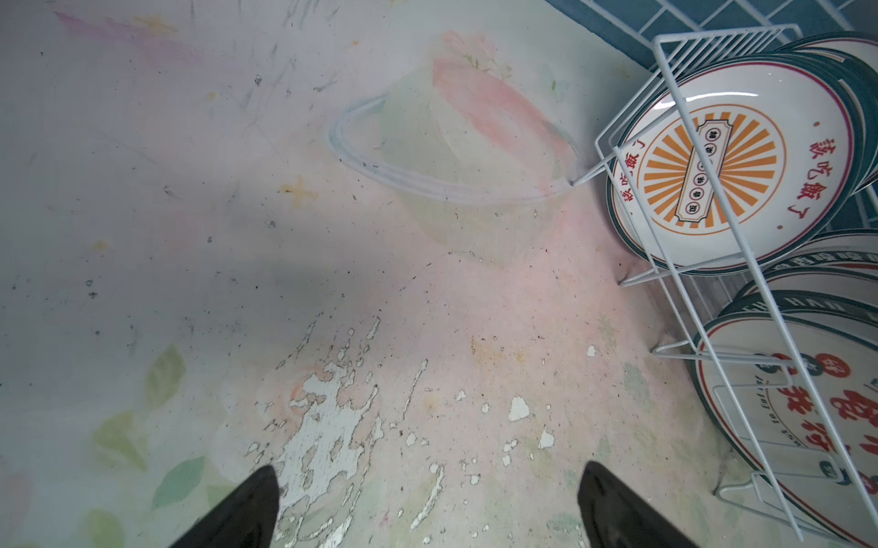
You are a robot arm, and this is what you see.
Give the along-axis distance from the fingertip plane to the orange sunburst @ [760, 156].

22.9 cm

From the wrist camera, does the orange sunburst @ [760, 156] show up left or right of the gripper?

right

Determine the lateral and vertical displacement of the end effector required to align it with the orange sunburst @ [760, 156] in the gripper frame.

29.6 cm right and 7.2 cm up

